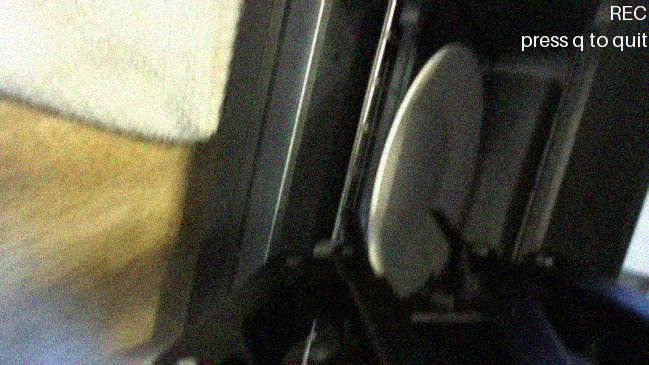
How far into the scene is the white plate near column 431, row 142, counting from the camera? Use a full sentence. The white plate near column 431, row 142 appears at a camera distance of 25.3 cm.
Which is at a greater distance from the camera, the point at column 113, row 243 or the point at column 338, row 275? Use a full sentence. Comparing the point at column 113, row 243 with the point at column 338, row 275, the object at greater depth is the point at column 113, row 243.
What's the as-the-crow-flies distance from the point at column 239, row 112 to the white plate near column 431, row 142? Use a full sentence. Taking depth into account, the point at column 239, row 112 and the white plate near column 431, row 142 are 13.0 cm apart.
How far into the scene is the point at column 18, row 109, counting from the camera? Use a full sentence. The camera sees the point at column 18, row 109 at a depth of 14.8 cm.
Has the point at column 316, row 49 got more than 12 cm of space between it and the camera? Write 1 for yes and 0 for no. 1
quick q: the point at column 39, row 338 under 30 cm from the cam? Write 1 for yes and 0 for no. 1
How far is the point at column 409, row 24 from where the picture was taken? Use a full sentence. From the look of it, the point at column 409, row 24 is 28.6 cm from the camera.
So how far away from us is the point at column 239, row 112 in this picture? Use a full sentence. The image puts the point at column 239, row 112 at a depth of 20.4 cm.
